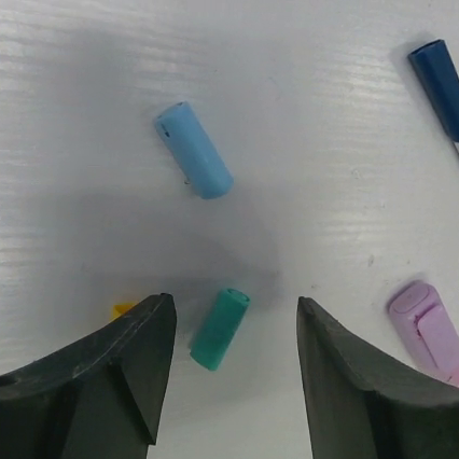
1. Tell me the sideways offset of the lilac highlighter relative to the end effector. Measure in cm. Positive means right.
7.9
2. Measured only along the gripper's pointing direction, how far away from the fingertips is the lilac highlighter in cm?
1.4
